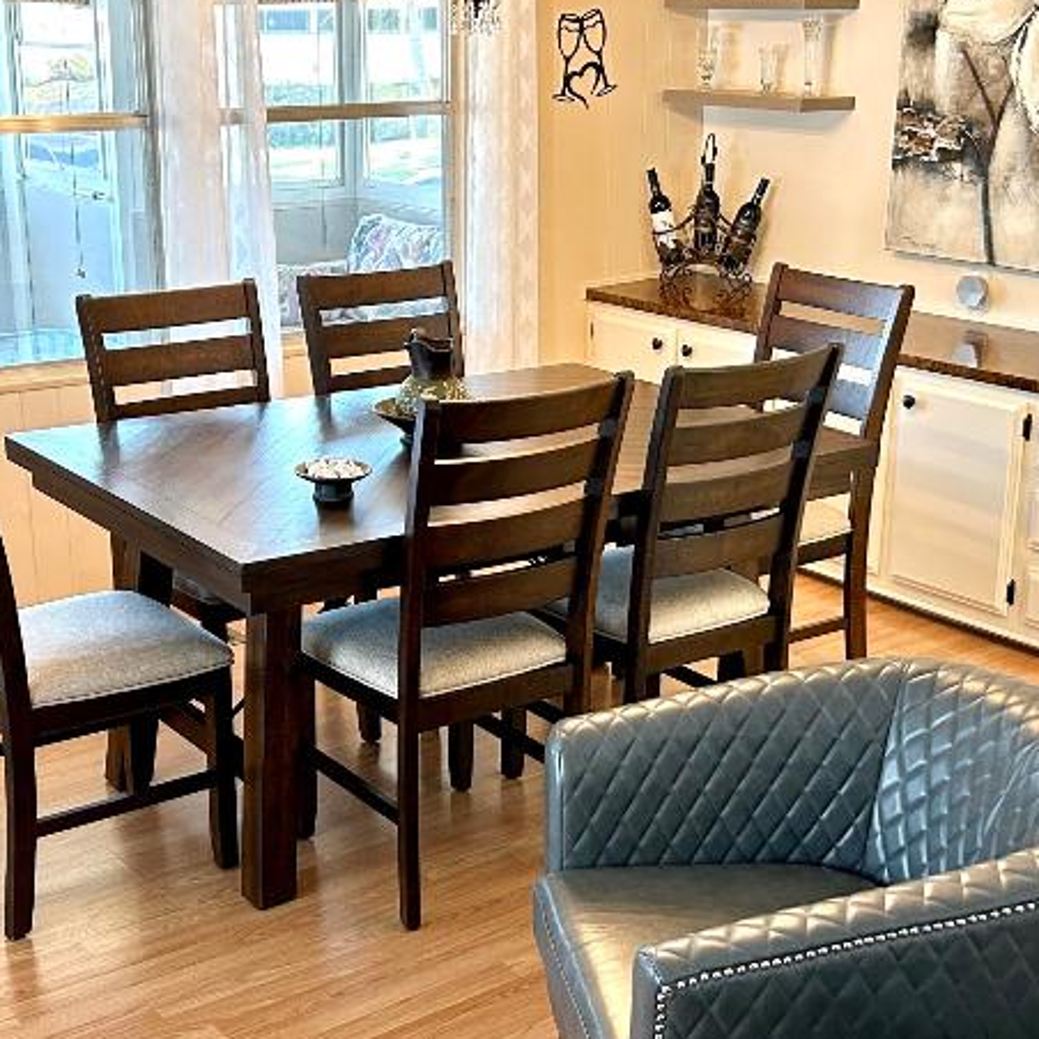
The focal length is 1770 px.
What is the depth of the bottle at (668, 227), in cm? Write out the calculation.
Opposite edges: (652, 167), (673, 273)
Actual span ≈ 35.8 cm
Span in the image = √((673 − 652)² + (273 − 167)²) = 108 px
Depth = focal length × actual span ÷ span in the image = 1770 × 35.8 ÷ 108 = 586.7 cm
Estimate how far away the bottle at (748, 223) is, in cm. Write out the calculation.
Opposite edges: (763, 176), (739, 258)
Actual span ≈ 27.0 cm
Span in the image = √((763 − 739)² + (258 − 176)²) = 85 px
Depth = focal length × actual span ÷ span in the image = 1770 × 27.0 ÷ 85 = 562.2 cm
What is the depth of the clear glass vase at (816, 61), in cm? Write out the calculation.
Opposite edges: (815, 15), (817, 97)
Actual span ≈ 24.9 cm
Span in the image = √((817 − 815)² + (97 − 15)²) = 82 px
Depth = focal length × actual span ÷ span in the image = 1770 × 24.9 ÷ 82 = 537.5 cm
